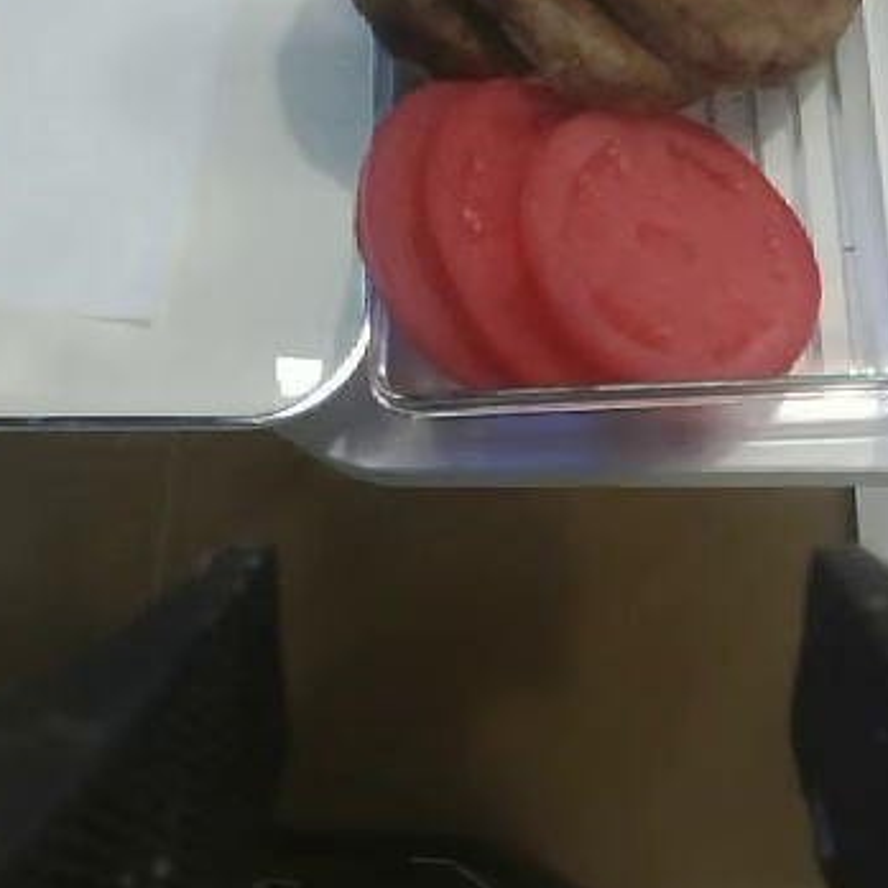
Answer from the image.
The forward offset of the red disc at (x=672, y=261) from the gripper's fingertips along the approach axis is 18 cm.
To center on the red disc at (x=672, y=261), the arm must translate right.
